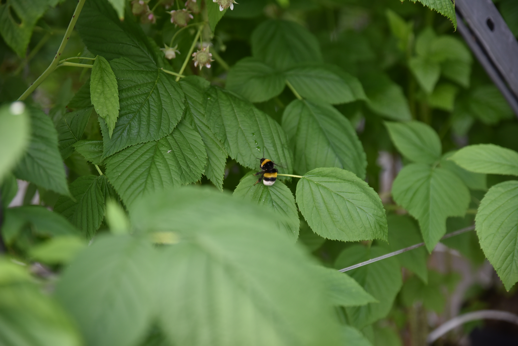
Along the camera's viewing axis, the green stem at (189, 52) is twenty-six centimetres out.
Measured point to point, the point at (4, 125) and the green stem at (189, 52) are fifteen centimetres apart.
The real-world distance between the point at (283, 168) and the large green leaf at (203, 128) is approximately six centimetres.
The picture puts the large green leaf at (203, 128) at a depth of twenty-four centimetres.
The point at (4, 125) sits thirteen centimetres from the camera.
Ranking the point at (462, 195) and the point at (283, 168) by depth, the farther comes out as the point at (462, 195).
